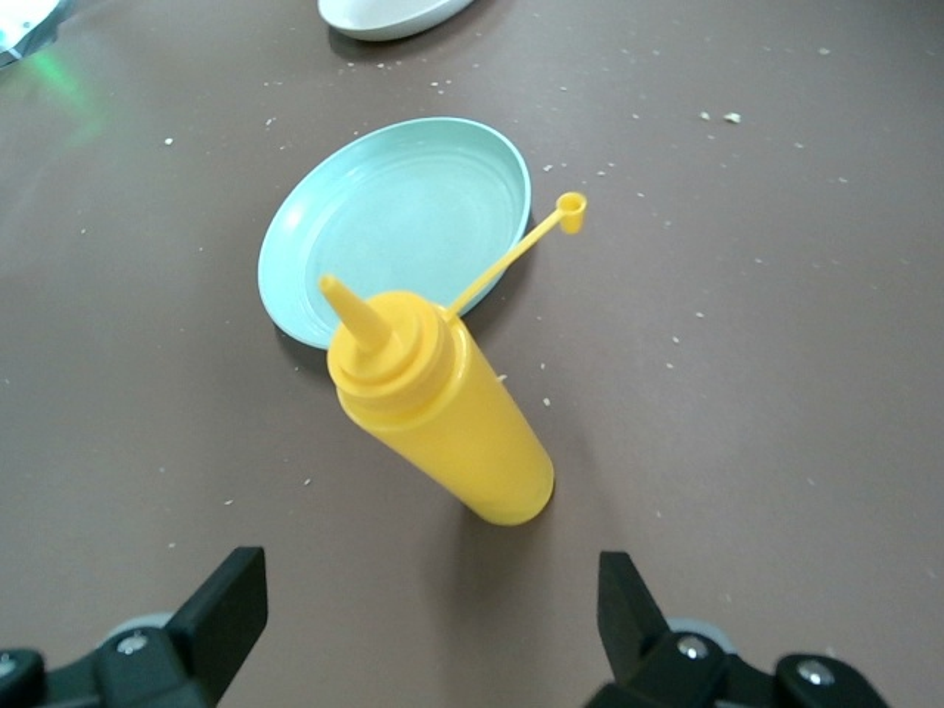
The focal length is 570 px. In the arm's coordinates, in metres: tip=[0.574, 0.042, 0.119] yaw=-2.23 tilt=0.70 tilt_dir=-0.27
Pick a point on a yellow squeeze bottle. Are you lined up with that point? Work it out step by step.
Yellow squeeze bottle: pixel (418, 384)
Going straight down, the gripper lands at: (533, 607)
Gap right in the picture ~ 0.002 m
Gap up in the picture ~ 0.047 m
Picture right, in the arm's axes = (cos(yaw), sin(yaw)) = (cos(-2.23), sin(-2.23)) = (-0.612, -0.790)
Picture up, in the arm's axes = (-sin(yaw), cos(yaw)) = (0.790, -0.612)
Move = gap right * picture right + gap up * picture up = 0.002 * (-0.612, -0.790) + 0.047 * (0.790, -0.612) = (0.036, -0.030) m
New position = tip + move = (0.574, 0.042) + (0.036, -0.030) = (0.610, 0.012) m
Length of the move = sqrt(0.036**2 + (-0.030)**2) = 0.047 m
Lined up (within 0.02 m)? 0.047 >= 0.02, so no
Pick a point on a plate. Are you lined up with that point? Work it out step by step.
Plate: pixel (418, 205)
Going straight down, the gripper lands at: (533, 607)
Gap right in the picture ~ -0.065 m
Gap up in the picture ~ 0.270 m
Picture right, in the arm's axes = (cos(yaw), sin(yaw)) = (cos(-2.23), sin(-2.23)) = (-0.612, -0.790)
Picture up, in the arm's axes = (-sin(yaw), cos(yaw)) = (0.790, -0.612)
Move = gap right * picture right + gap up * picture up = -0.065 * (-0.612, -0.790) + 0.270 * (0.790, -0.612) = (0.253, -0.114) m
New position = tip + move = (0.574, 0.042) + (0.253, -0.114) = (0.827, -0.072) m
Length of the move = sqrt(0.253**2 + (-0.114)**2) = 0.277 m
Lined up (within 0.02 m)? 0.277 >= 0.02, so no
